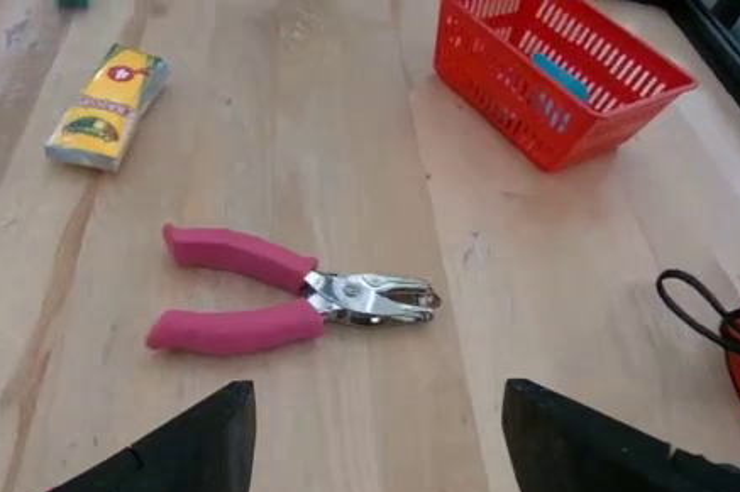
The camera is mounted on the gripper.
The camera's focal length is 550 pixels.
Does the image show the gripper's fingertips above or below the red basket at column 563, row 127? below
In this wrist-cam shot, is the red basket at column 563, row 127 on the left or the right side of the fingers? right
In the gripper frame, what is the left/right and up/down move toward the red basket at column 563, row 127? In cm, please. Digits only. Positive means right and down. (13.3, -4.2)
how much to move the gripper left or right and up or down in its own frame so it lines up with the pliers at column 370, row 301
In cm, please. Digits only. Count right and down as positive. (0.9, 3.1)
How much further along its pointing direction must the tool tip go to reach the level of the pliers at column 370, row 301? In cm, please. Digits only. 14.6
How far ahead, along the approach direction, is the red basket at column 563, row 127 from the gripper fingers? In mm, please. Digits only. 255
